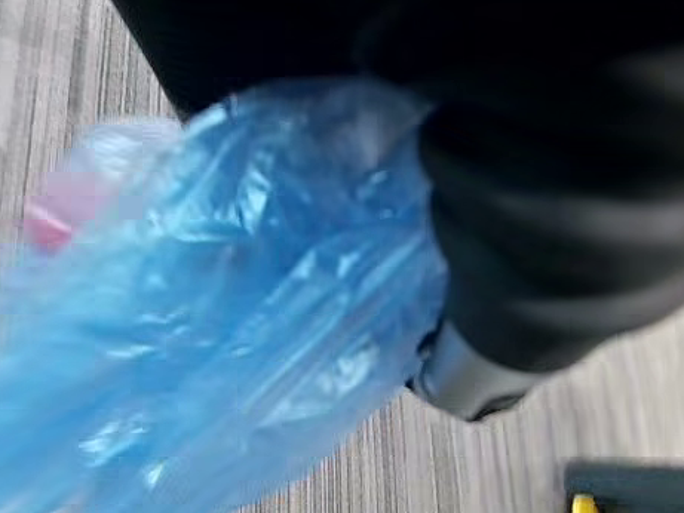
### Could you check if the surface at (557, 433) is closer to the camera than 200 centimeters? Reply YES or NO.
YES

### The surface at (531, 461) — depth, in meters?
I'd estimate 1.031 meters.

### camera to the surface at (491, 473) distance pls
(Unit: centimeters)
Somewhere near 94.7 centimeters.

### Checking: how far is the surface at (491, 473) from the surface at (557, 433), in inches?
Roughly 11.1 inches in a straight line.

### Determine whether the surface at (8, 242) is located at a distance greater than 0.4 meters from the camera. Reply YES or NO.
YES

